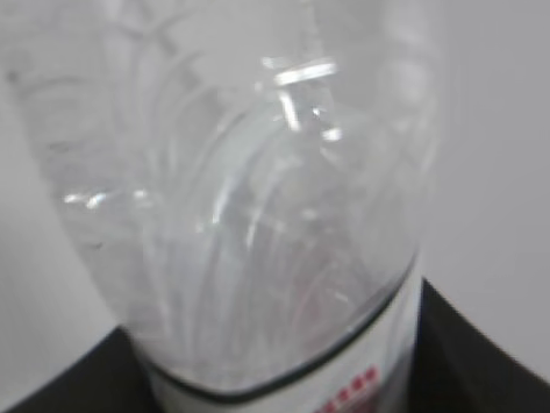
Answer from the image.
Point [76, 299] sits 0.372 m from the camera.
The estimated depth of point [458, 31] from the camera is 0.291 m.
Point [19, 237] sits 0.333 m from the camera.
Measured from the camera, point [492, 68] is 0.291 m away.
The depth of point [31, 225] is 0.341 m.
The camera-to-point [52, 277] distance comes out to 0.357 m.
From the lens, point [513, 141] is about 0.296 m away.
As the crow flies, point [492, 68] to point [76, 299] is 0.284 m.
